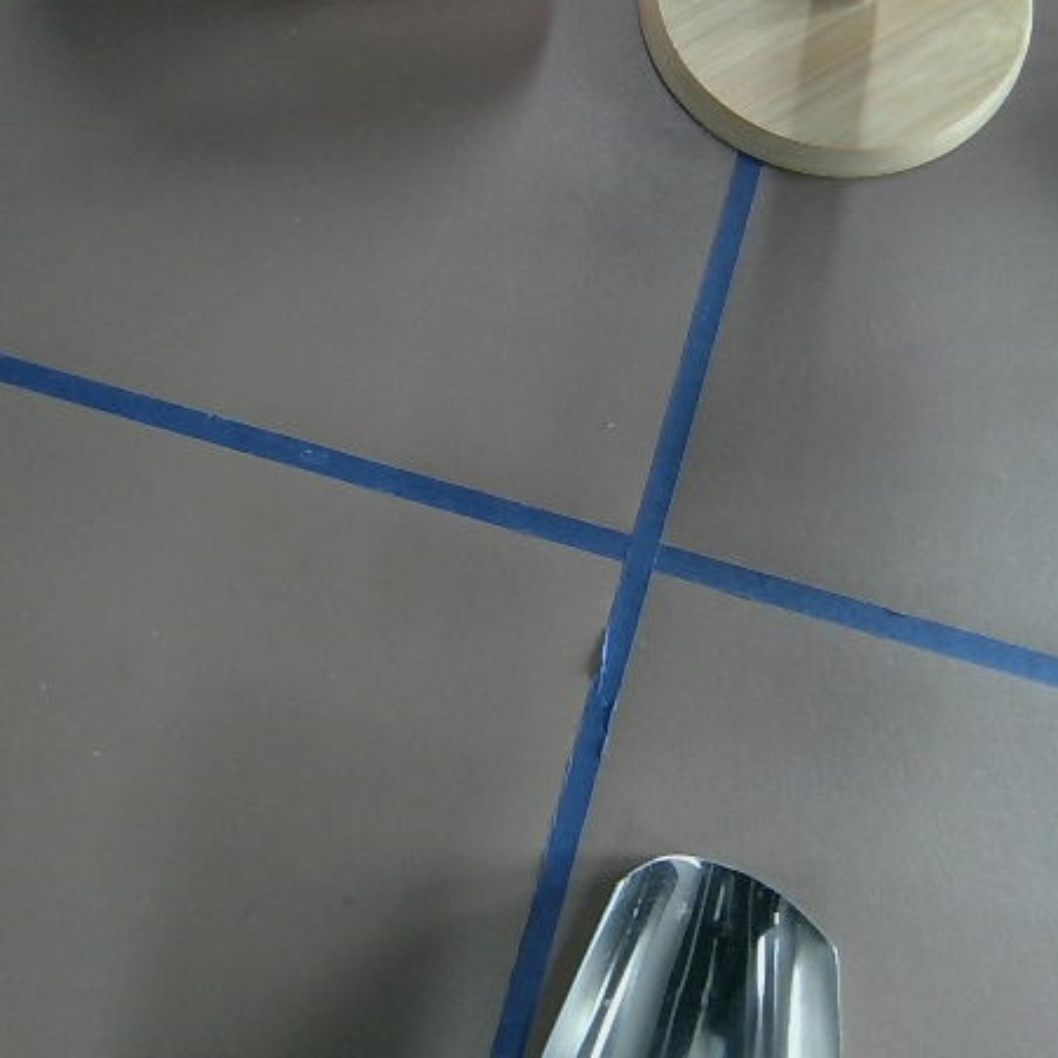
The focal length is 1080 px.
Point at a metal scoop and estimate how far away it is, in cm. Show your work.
Location: (704, 965)
Endpoints: (585, 957), (836, 957)
Size in pixels = 836 − 585 = 251 px
True size ≈ 8.0 cm
Distance = focal length × true size / size in pixels = 1080 × 8.0 / 251 = 34.4 cm
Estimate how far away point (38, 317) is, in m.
0.398
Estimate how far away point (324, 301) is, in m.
0.400
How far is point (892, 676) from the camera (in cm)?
37.1
